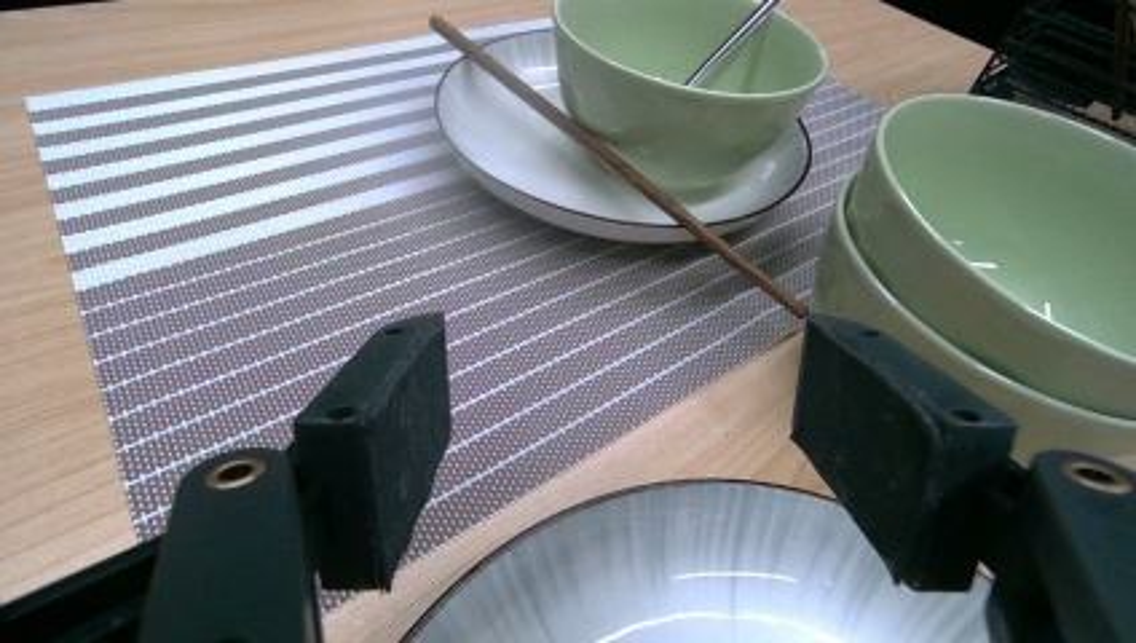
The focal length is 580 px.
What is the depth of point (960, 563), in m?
0.071
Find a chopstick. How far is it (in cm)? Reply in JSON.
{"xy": [673, 207], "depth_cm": 22.5}
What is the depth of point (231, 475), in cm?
6.8
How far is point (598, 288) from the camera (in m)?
0.244
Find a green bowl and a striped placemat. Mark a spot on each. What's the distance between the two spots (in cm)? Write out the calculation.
Green bowl: pixel (687, 132), depth: about 23.0 cm
Striped placemat: pixel (274, 212), depth: about 25.0 cm
Difference in the image plane: about 17.6 cm
Depth difference = 25.0 - 23.0 = 2.0 cm
Straight-line distance = sqrt(difference in the image plane^2 + depth difference^2) = sqrt(17.6^2 + 2.0^2) = 17.7 cm
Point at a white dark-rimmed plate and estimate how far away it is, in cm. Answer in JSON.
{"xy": [518, 154], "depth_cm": 29.0}
